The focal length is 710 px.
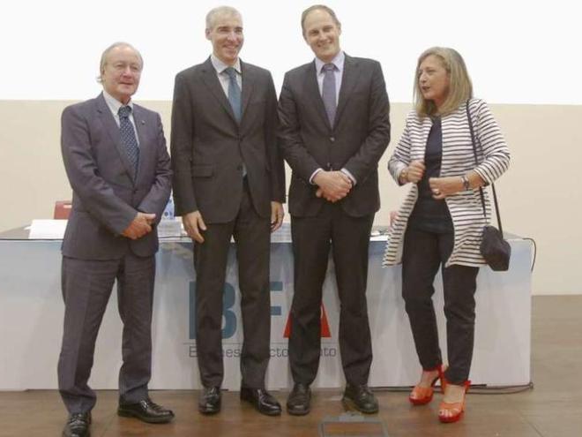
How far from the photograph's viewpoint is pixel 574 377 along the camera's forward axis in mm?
3249

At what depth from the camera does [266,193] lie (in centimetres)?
271

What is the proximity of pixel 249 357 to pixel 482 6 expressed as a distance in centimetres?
337

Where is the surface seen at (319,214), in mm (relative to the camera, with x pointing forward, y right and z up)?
(2677, 107, 13)

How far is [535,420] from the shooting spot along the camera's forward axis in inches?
106

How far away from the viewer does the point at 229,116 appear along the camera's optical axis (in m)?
2.66

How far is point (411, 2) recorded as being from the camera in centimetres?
501

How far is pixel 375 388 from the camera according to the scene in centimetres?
308

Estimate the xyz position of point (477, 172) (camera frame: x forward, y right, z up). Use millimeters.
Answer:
(2540, 661, 163)

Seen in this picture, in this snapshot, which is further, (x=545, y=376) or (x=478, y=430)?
(x=545, y=376)

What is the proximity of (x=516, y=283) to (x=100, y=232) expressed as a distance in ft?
5.73

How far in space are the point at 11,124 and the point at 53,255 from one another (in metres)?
2.47

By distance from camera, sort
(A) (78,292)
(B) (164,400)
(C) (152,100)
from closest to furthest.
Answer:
(A) (78,292), (B) (164,400), (C) (152,100)

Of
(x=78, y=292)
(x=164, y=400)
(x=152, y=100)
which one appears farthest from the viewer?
(x=152, y=100)

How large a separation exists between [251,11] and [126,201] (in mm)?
2811

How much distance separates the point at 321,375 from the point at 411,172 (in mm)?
1012

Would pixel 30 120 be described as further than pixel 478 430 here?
Yes

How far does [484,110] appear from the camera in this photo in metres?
2.61

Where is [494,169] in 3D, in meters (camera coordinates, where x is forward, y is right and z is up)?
(2.54, 0.72, 0.17)

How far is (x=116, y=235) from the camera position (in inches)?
97.7

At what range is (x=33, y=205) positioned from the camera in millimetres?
5176

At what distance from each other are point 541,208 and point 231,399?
10.7ft
